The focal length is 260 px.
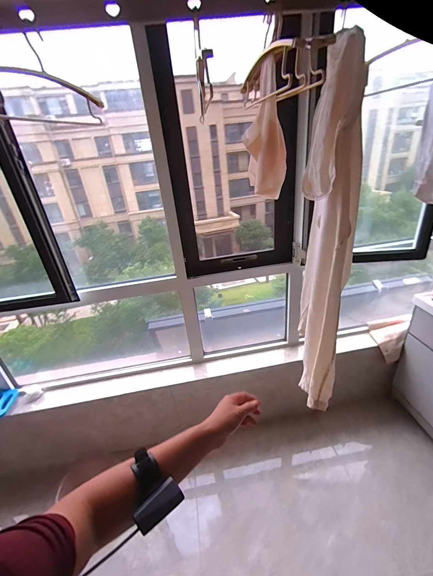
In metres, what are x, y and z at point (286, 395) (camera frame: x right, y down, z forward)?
(0.409, 0.628, 1.520)

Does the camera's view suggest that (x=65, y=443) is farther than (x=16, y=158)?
Yes

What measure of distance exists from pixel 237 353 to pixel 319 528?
87.1cm

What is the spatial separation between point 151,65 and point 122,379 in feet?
4.98

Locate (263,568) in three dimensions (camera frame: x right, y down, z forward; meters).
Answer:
(0.194, 1.174, 1.084)

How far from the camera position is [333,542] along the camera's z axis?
1.13 meters

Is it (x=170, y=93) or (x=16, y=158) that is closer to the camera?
(x=16, y=158)

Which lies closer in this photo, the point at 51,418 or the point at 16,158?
the point at 16,158

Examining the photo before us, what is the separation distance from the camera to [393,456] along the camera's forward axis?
140.5 cm

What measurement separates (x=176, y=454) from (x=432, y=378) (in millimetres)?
1463

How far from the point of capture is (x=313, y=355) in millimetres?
693

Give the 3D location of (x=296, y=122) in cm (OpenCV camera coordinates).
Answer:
(33.6, -70.0, 109.6)

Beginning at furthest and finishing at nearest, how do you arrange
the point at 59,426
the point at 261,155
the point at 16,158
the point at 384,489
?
the point at 59,426, the point at 384,489, the point at 16,158, the point at 261,155

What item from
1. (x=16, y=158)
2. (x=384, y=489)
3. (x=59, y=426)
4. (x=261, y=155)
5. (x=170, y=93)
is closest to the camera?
(x=261, y=155)

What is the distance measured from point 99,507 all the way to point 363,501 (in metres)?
1.45

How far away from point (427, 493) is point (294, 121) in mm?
1844

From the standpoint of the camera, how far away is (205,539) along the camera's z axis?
3.927 feet

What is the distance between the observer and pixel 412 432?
1460 mm

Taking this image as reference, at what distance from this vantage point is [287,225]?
1.32 m

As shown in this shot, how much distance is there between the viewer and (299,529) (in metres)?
1.18

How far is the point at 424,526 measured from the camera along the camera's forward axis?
3.818 ft

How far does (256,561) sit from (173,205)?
62.55 inches

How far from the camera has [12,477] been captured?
149.2 centimetres
